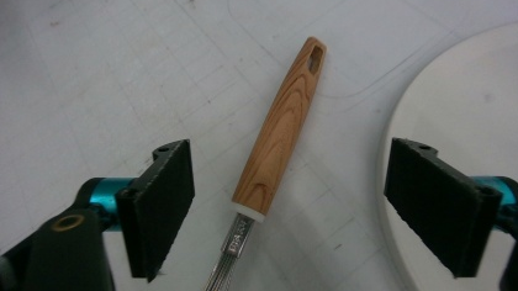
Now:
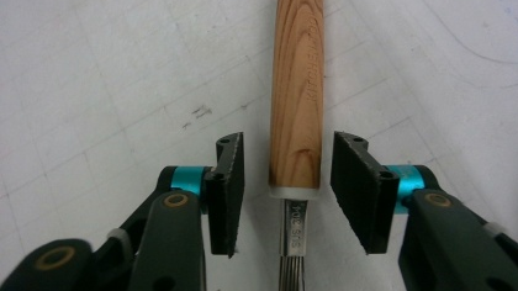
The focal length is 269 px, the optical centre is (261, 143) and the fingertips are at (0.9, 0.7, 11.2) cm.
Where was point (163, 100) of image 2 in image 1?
[123, 157]
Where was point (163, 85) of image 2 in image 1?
[123, 147]
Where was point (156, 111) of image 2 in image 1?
[118, 165]
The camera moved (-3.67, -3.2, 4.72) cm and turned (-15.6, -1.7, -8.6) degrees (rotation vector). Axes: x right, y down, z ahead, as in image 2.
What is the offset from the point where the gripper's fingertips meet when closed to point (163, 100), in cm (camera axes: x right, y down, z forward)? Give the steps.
In image 1: (123, 157)
Lens distortion: small
Corrected for the turn = (123, 157) rotated by (15.6, 1.7, 8.6) degrees = (134, 62)
Parallax in y = 62 − 100 = -38 px
Pixels from centre = 62 − 143 = -81 px
Depth = (focal length × move down − pixels from centre × move ahead) / parallax = (269 × (-3.2) − (-81) × 4.72) / (-38) = (-860.8 − (-382.32)) / (-38) = -478.48 / (-38) = 12.6 cm
Right of the camera = (x − centre x) × depth / focal length = (163 − 261) × 12.6 / 269 = -4.6 cm
Down from the camera = (y − centre y) × depth / focal length = (100 − 143) × 12.6 / 269 = -2.0 cm
Offset = (right, down, depth) − fingertips = (-4.6, -2.0, 12.6) − (0.9, 0.7, 11.2) = (-5.5, -2.7, 1.4) cm
Between the fingers? no
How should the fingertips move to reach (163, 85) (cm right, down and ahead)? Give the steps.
In image 1: (123, 147)
Lens distortion: small
Corrected for the turn = (123, 147) rotated by (15.6, 1.7, 8.6) degrees = (134, 52)
Parallax in y = 52 − 85 = -33 px
Pixels from centre = 52 − 143 = -91 px
Depth = (focal length × move down − pixels from centre × move ahead) / parallax = (269 × (-3.2) − (-91) × 4.72) / (-33) = (-860.8 − (-429.52)) / (-33) = -431.28 / (-33) = 13.1 cm
Right of the camera = (x − centre x) × depth / focal length = (163 − 261) × 13.1 / 269 = -4.8 cm
Down from the camera = (y − centre y) × depth / focal length = (85 − 143) × 13.1 / 269 = -2.8 cm
Offset = (right, down, depth) − fingertips = (-4.8, -2.8, 13.1) − (0.9, 0.7, 11.2) = (-5.7, -3.5, 1.9) cm
Between the fingers? no
